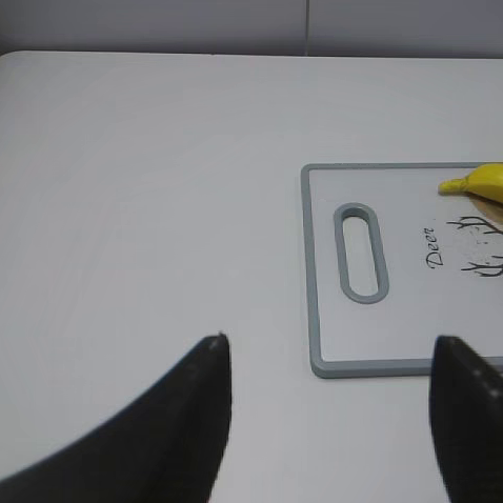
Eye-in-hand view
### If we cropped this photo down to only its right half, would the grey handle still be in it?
yes

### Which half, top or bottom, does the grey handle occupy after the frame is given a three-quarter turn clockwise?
top

